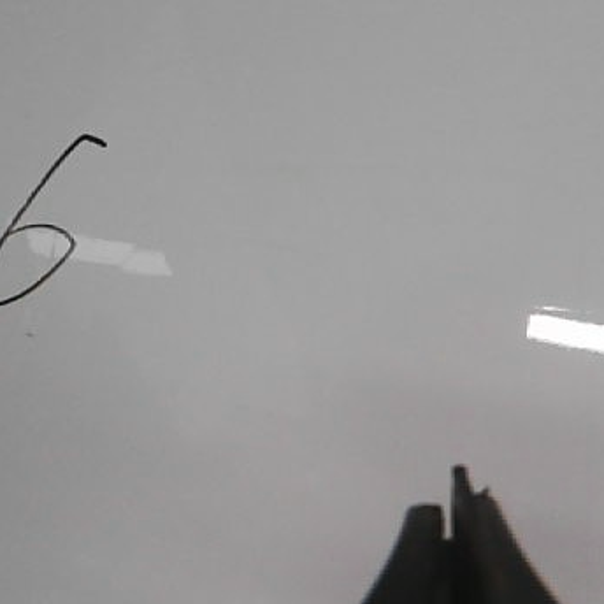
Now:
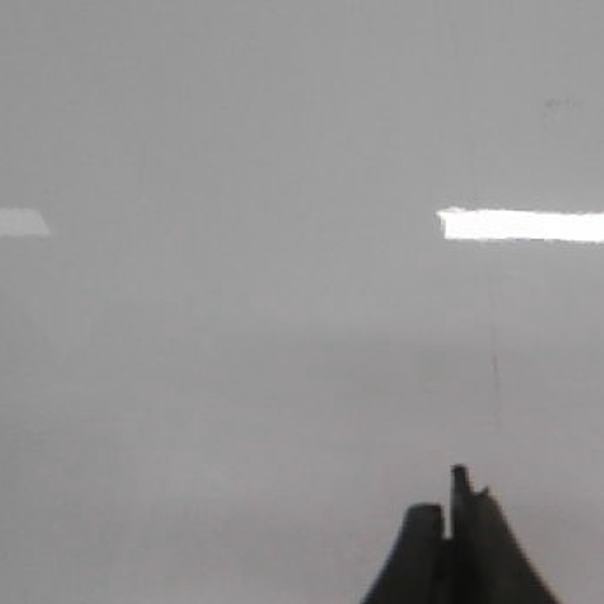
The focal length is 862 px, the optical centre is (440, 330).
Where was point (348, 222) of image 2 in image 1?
hidden
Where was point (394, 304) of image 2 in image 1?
hidden
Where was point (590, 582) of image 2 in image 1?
out of view
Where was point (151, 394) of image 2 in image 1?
out of view
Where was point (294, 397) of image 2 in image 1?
out of view
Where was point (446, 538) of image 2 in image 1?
on the gripper
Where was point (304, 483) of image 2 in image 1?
out of view
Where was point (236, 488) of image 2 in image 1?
out of view
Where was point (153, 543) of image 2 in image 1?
out of view
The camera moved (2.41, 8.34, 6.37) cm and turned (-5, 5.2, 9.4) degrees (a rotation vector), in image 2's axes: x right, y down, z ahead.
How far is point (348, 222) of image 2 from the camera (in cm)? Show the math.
In image 1: hidden, so can't triangulate
Depth by eye: about 31.8 cm
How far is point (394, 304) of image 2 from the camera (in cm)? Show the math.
In image 1: hidden, so can't triangulate
Depth by eye: about 31.9 cm
